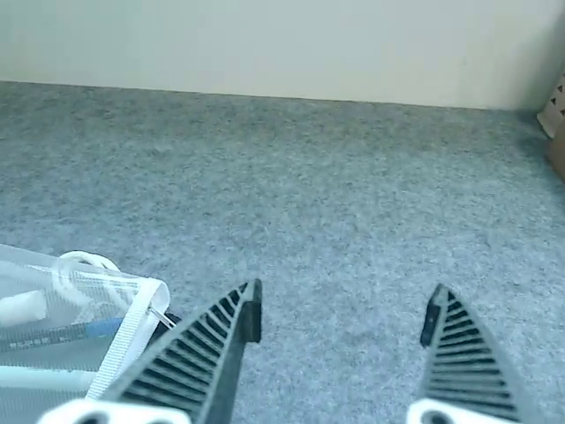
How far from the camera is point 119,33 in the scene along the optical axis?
46.1cm

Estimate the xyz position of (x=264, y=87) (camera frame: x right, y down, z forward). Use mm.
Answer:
(-36, -157, 499)

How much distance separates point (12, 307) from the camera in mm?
279

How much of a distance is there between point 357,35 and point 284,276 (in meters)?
0.300

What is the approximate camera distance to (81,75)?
49.8cm

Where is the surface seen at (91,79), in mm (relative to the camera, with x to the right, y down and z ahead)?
(-253, -167, 502)

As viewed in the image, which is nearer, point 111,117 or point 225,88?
point 111,117

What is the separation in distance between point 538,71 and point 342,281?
37.5 centimetres

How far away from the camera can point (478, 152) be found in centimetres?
43.8

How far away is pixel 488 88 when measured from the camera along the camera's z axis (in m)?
0.490

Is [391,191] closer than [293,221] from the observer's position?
No

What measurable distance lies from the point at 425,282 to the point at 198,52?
0.363 metres

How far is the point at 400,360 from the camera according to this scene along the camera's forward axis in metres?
0.266

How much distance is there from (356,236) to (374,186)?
0.232 ft

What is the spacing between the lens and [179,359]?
91 millimetres

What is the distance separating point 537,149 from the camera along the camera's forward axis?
44.7 cm

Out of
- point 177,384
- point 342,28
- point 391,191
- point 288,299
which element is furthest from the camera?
point 342,28

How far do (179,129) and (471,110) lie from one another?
14.10 inches

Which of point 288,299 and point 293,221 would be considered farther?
point 293,221

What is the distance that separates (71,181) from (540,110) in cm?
53.2

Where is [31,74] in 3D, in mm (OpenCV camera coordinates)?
(-328, -173, 499)

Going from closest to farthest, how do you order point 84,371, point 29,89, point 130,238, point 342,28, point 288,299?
point 84,371 < point 288,299 < point 130,238 < point 342,28 < point 29,89

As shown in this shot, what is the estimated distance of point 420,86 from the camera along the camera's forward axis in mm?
491
